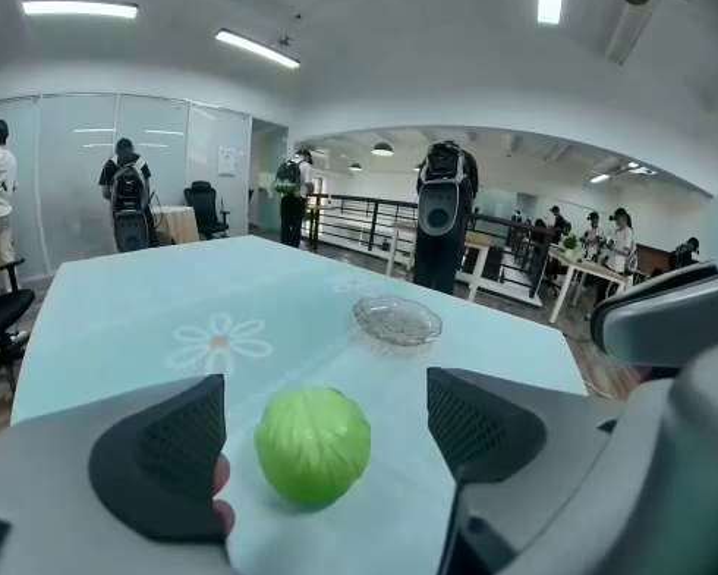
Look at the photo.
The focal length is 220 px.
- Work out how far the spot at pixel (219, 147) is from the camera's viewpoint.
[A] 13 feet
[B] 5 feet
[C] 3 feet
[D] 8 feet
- [D] 8 feet
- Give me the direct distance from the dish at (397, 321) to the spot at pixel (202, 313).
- 1 foot
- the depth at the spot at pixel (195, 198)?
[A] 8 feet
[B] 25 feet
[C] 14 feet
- [A] 8 feet
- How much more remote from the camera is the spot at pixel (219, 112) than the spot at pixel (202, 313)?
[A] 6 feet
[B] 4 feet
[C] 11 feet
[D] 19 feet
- [A] 6 feet
